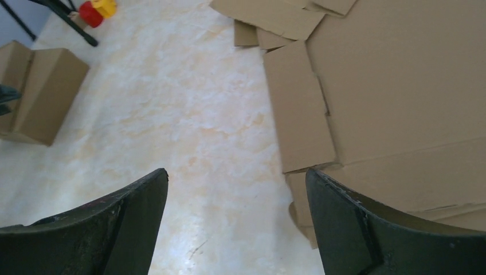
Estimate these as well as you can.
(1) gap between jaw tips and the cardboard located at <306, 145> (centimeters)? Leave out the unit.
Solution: 14.8
